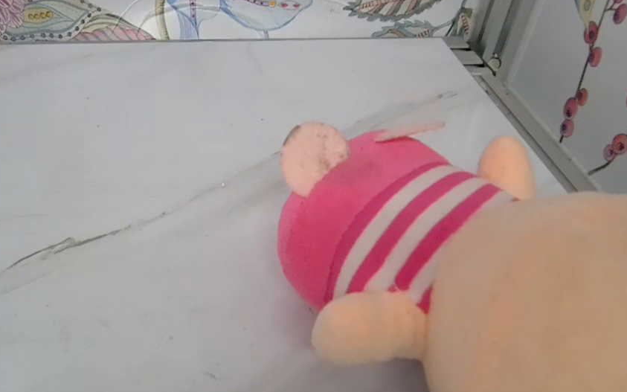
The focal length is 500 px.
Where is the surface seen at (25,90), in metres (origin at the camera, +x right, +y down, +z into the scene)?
(-0.207, -0.071, 0.336)

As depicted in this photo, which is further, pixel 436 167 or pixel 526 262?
pixel 436 167

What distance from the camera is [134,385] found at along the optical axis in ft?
0.636

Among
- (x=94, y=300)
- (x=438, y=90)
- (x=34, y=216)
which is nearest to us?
(x=94, y=300)

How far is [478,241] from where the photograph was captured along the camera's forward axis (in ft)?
0.559

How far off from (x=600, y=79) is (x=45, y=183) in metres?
0.395

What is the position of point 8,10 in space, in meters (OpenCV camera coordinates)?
(-0.271, -0.153, 0.414)

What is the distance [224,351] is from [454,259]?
0.335 ft

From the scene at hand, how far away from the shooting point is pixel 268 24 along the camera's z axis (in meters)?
0.472

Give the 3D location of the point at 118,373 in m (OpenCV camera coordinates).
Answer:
(-0.081, 0.068, 0.196)

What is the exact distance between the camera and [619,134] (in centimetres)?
38.3

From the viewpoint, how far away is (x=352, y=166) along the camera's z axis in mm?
203

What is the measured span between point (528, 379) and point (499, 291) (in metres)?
0.025

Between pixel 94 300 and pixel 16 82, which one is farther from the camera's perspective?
pixel 16 82

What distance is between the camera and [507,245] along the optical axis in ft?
0.533

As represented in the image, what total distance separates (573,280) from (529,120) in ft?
1.117

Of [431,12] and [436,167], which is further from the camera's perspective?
[431,12]

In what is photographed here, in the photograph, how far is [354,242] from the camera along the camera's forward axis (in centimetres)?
18.3

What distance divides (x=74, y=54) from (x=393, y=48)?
0.261m

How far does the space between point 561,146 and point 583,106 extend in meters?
0.035

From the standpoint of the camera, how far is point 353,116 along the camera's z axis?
0.353m

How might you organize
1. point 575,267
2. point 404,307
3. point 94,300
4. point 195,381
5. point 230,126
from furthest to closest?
point 230,126, point 94,300, point 195,381, point 404,307, point 575,267

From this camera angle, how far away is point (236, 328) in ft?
0.720
